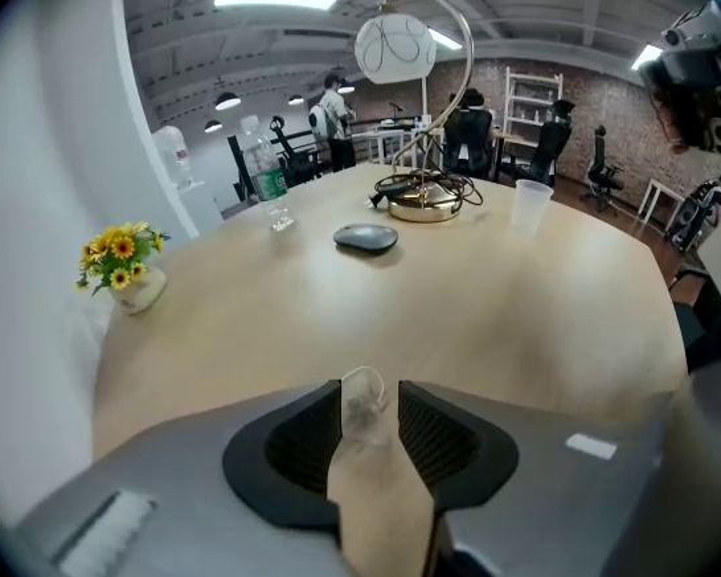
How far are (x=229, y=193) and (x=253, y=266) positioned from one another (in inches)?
203.02

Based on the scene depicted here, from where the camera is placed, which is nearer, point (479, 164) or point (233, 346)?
point (233, 346)

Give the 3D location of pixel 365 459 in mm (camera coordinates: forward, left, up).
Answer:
(115, -3, -121)

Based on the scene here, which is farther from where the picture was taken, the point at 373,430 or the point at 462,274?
the point at 462,274

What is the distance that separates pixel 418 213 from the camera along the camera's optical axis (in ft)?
1.086

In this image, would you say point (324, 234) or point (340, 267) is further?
point (324, 234)

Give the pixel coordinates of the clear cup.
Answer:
(532, 203)

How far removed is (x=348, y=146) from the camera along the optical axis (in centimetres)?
243.7

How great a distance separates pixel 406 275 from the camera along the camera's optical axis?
24.4 cm

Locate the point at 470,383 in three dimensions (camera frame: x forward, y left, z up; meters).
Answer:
(0.142, -0.090, -0.078)

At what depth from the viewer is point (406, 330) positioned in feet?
0.621

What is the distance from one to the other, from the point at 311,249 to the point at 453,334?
24.7 centimetres

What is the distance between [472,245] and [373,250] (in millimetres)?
150

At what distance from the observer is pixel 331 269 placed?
275mm

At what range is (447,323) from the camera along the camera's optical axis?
0.613ft

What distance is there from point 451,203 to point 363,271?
0.229 m

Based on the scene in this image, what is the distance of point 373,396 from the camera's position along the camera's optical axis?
5.86 inches

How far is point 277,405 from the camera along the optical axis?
70mm

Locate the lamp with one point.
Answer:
[394,49]

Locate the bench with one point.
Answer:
(509, 319)
